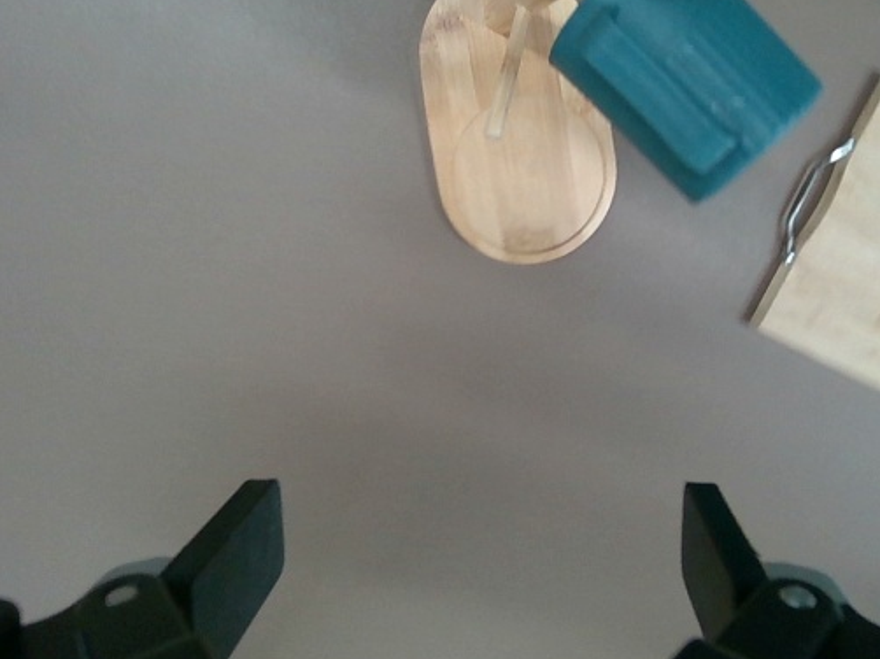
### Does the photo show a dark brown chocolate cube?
No

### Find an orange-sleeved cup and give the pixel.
Not in the image

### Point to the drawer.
Not visible

